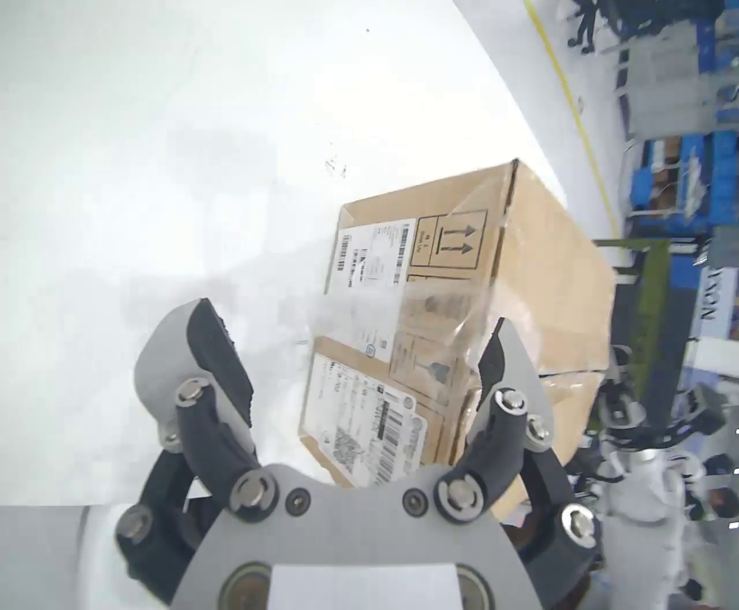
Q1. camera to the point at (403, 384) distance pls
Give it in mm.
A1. The depth is 175 mm.

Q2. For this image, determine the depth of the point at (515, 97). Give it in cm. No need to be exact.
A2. Its depth is about 156 cm.

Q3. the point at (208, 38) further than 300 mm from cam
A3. No

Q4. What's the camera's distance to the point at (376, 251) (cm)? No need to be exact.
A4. Close to 21 cm.

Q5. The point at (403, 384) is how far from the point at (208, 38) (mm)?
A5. Estimated: 265 mm.

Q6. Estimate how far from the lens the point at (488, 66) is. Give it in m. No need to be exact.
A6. That's 0.36 m.

